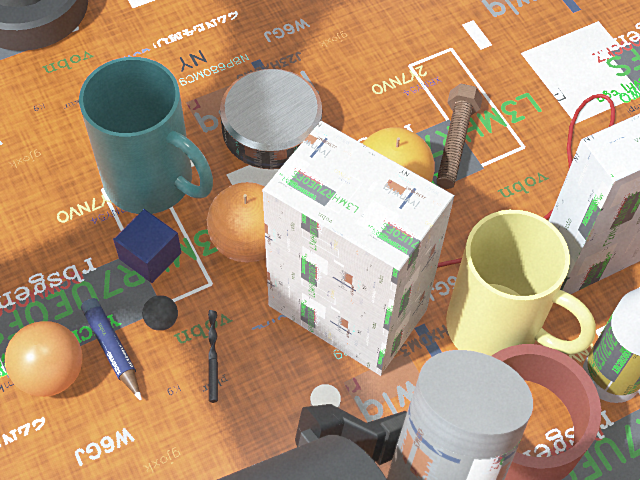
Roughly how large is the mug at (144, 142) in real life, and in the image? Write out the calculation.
Actual span ≈ 12.8 cm
Edge pixels: (118, 59), (166, 208)
Span in the image = sqrt((166 - 118)^2 + (208 - 59)^2) = 157 px
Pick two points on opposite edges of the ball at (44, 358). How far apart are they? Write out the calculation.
Actual span ≈ 5.3 cm
Edge pixels: (44, 321), (44, 396)
Span in the image = 396 - 321 = 75 px
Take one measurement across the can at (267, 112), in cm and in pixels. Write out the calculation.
Actual span ≈ 8.6 cm
Edge pixels: (233, 153), (298, 76)
Span in the image = sqrt((298 - 233)^2 + (153 - 76)^2) = 101 px
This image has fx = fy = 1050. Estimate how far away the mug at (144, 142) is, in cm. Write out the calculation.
Distance = focal length * actual span / span in the image = 1050 * 12.8 / 157 = 85.6 cm
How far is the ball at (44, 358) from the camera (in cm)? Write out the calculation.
Distance = focal length * actual span / span in the image = 1050 * 5.3 / 75 = 74.2 cm
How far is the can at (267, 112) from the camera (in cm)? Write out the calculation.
Distance = focal length * actual span / span in the image = 1050 * 8.6 / 101 = 89.4 cm
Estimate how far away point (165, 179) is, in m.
0.826
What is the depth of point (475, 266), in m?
0.793
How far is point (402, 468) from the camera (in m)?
0.481
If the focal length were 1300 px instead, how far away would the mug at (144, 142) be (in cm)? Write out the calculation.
Distance = focal length * actual span / span in the image = 1300 * 12.8 / 157 = 106.0 cm
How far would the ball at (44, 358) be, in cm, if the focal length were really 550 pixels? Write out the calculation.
Distance = focal length * actual span / span in the image = 550 * 5.3 / 75 = 38.9 cm
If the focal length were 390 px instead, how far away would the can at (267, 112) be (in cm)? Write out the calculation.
Distance = focal length * actual span / span in the image = 390 * 8.6 / 101 = 33.2 cm
